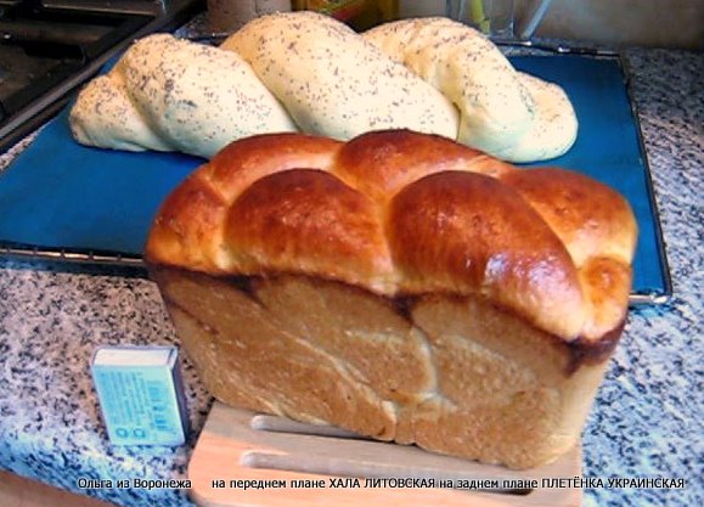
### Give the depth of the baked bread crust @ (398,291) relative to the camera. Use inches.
22.1 in

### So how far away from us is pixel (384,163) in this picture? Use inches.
23.5 in

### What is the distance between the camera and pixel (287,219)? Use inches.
22.6 in

